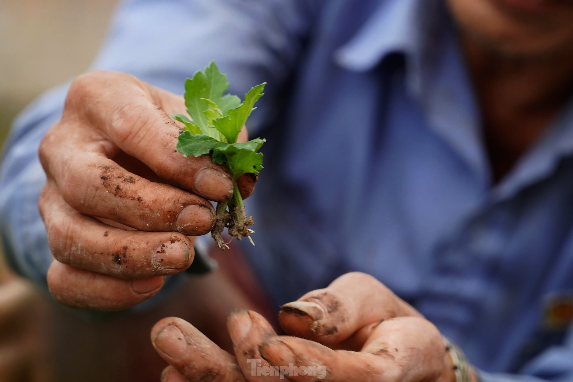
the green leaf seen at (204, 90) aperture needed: 21mm
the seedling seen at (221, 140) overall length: 73mm
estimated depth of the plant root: 311mm
